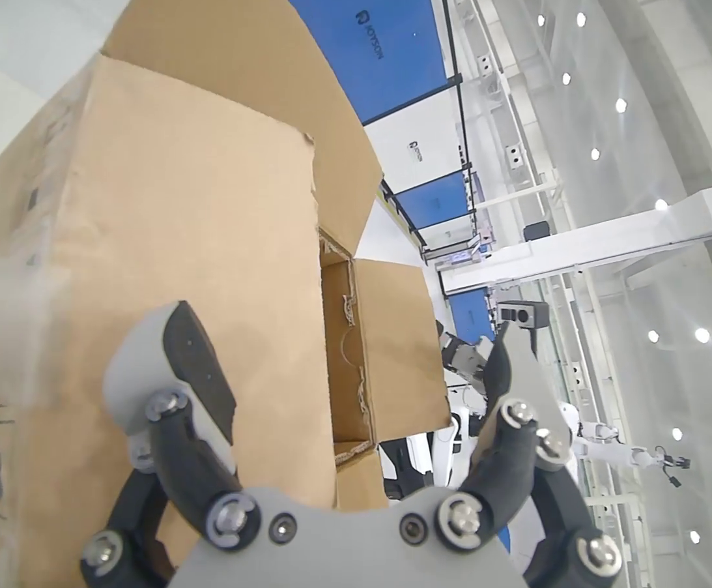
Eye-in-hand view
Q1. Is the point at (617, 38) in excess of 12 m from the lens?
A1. No

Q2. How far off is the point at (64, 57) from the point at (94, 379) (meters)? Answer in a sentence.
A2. In the real scene, the point at (94, 379) and the point at (64, 57) are separated by 1.16 m, point to point.

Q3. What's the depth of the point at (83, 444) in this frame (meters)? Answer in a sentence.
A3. Measured from the camera, the point at (83, 444) is 0.10 m away.

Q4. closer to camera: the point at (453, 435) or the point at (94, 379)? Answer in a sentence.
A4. Of the point at (453, 435) and the point at (94, 379), the one in front from the camera's view is the point at (94, 379).

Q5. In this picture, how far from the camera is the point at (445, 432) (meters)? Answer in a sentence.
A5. In camera coordinates, the point at (445, 432) has a depth of 2.11 m.

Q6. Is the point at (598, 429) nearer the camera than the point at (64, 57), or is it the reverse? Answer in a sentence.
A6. Of the point at (598, 429) and the point at (64, 57), nearest the camera position is the point at (64, 57).

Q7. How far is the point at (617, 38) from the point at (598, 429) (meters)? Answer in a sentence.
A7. The distance of the point at (617, 38) from the point at (598, 429) is about 6.83 m.

